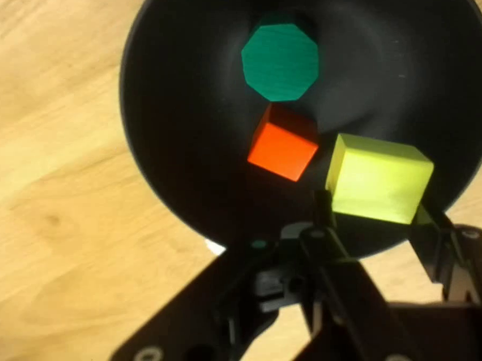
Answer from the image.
A sideways reach starts at the green block seen at (280, 65) and ends at the yellow block seen at (376, 182). Which image direction is that, left or right?
Right
If this image loads line by line from the top down, which of the green block seen at (280, 65) or the red block seen at (283, 152) appears on screen first?
The green block
Cropping in from just one edge, from which edge, top or bottom, would the green block seen at (280, 65) survive longer than the red block seen at (283, 152)?
Bottom
In the camera's image, would moving the green block seen at (280, 65) straight to the right head it toward the yellow block seen at (376, 182)?
Yes
